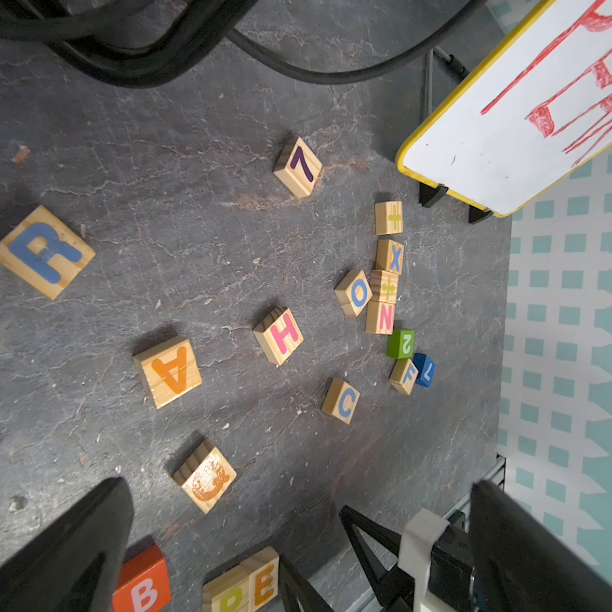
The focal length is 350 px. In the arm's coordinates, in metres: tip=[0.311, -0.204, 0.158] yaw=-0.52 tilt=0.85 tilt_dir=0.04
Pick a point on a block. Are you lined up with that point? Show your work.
Block: pixel (168, 370)
Where the gripper would land if it went straight down: (121, 386)
Error right in the image ≈ 0.022 m
Error up in the image ≈ 0.008 m
Image right, in the arm's axes = (cos(yaw), sin(yaw)) = (cos(-0.52), sin(-0.52)) = (0.868, -0.497)
Image up, in the arm's axes = (-sin(yaw), cos(yaw)) = (0.497, 0.868)
Move = error right · image right + error up · image up = 0.022 · (0.868, -0.497) + 0.008 · (0.497, 0.868) = (0.023, -0.004) m
Target = tip + move = (0.311, -0.204) + (0.023, -0.004) = (0.334, -0.208) m
Length of the move = √(0.023² + (-0.004)²) = 0.023 m
Lined up (within 0.02 m)? 0.023 ≥ 0.02, so no
